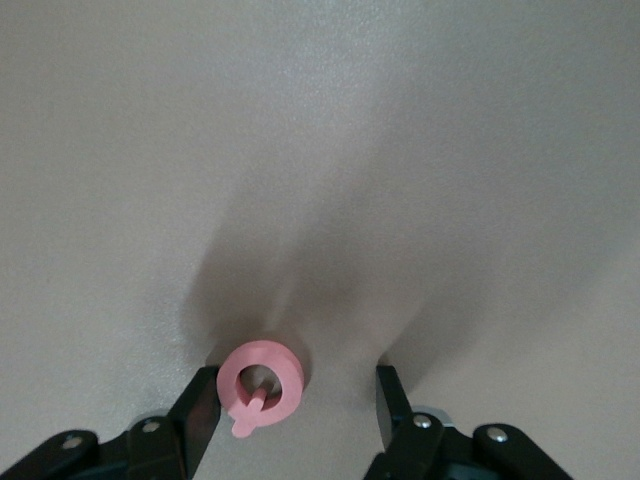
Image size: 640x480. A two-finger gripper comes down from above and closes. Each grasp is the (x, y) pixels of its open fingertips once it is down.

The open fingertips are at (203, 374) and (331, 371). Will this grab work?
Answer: Yes

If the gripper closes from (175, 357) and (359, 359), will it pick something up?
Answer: Yes

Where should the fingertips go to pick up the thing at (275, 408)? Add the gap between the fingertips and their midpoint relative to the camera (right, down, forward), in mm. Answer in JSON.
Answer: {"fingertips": [[204, 383], [332, 382]], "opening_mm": 51, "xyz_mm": [-21, 56, 152]}

